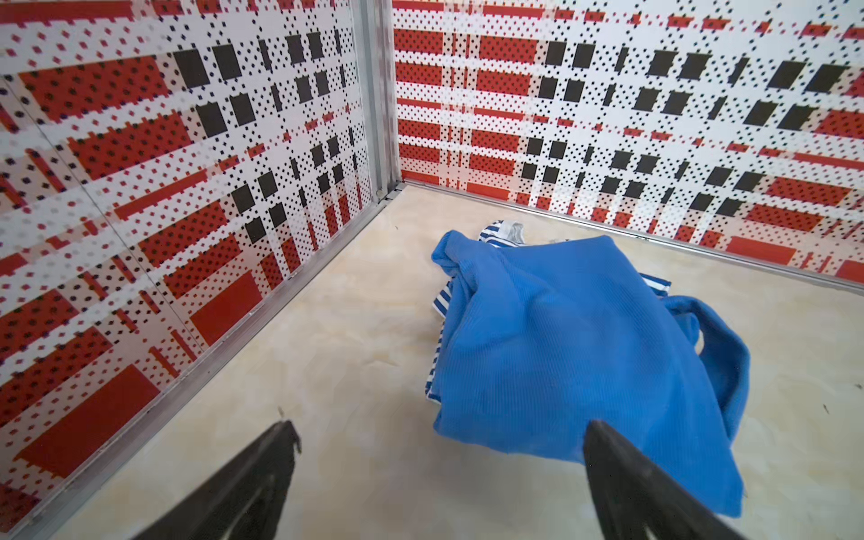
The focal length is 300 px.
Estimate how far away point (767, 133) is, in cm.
33.0
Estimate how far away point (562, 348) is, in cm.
18.9
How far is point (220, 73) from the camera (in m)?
0.25
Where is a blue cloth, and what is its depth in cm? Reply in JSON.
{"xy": [565, 347], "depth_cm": 18.9}
